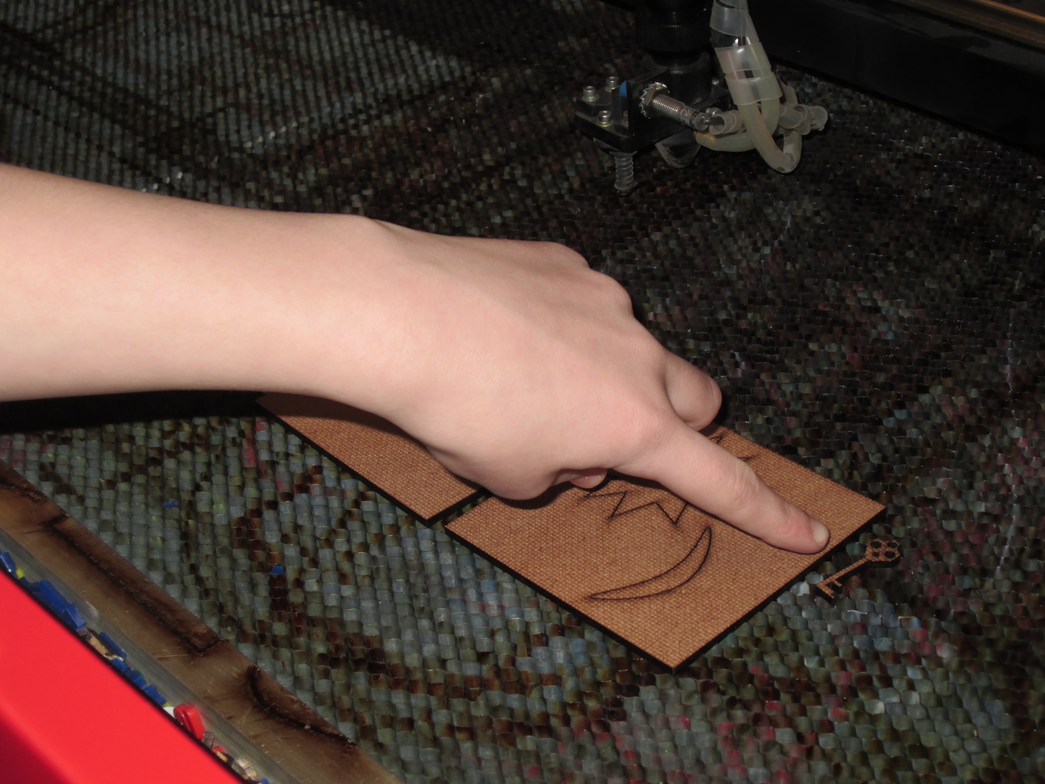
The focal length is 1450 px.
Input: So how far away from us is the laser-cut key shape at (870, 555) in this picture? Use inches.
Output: 17.3 in
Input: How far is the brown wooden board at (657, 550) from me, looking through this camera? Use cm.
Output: 44.7 cm
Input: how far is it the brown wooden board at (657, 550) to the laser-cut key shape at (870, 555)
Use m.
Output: 0.064 m
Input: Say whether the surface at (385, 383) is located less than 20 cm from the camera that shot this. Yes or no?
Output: No
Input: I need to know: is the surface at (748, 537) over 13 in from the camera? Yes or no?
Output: Yes
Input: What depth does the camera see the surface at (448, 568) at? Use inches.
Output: 17.5 in
